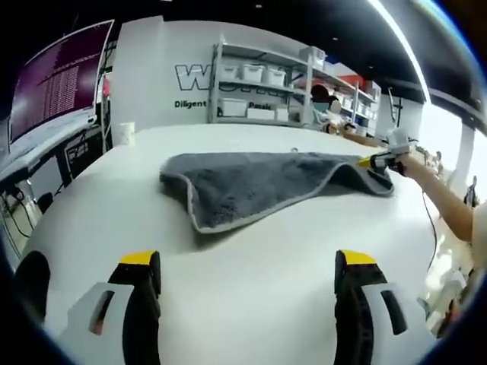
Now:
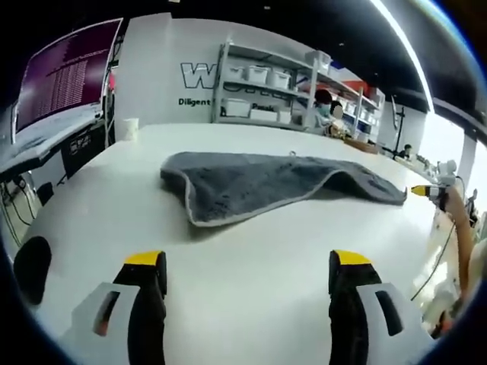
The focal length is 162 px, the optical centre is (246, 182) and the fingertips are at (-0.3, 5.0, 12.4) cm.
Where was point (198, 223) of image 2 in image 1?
[203, 230]
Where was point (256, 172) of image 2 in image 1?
[259, 170]
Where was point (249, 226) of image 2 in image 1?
[257, 228]
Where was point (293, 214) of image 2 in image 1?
[300, 213]
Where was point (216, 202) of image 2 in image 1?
[221, 205]
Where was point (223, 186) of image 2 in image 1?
[226, 187]
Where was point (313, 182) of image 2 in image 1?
[320, 177]
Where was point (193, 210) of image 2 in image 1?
[197, 215]
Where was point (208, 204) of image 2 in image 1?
[212, 208]
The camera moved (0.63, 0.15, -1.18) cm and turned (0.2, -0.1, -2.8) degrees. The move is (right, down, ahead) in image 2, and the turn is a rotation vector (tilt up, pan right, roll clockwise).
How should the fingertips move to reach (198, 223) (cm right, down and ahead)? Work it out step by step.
Match in image 1: (203, 230)
Lens distortion: small
Corrected for the turn = (203, 230) rotated by (-0.2, 0.1, 2.8) degrees = (201, 228)
Shift in y = 228 - 223 = 5 px, too small to triangulate
Estimated depth ≈ 16.4 cm
Right of the camera ≈ -5.2 cm
Down from the camera ≈ 4.5 cm
From the fingertips = (right, down, depth) - fingertips = (-5.2, 4.5, 16.4) - (-0.3, 5.0, 12.4) = (-4.9, -0.5, 4.0) cm
Would the fingertips close on that exact spot? no
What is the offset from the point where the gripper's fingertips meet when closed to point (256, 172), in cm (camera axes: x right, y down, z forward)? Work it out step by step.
Match in image 1: (259, 170)
Lens distortion: small
Corrected for the turn = (259, 170) rotated by (-0.2, 0.1, 2.8) degrees = (260, 171)
Shift in x = 260 - 256 = 4 px, too small to triangulate
Estimated depth ≈ 30.4 cm
Right of the camera = (x - centre x) * depth / focal length = (256 - 246) * 30.4 / 162 = 1.9 cm
Down from the camera = (y - centre y) * depth / focal length = (172 - 182) * 30.4 / 162 = -1.9 cm
From the fingertips = (right, down, depth) - fingertips = (1.9, -1.9, 30.4) - (-0.3, 5.0, 12.4) = (2.2, -6.9, 18.0) cm
Would the fingertips close on that exact spot? no
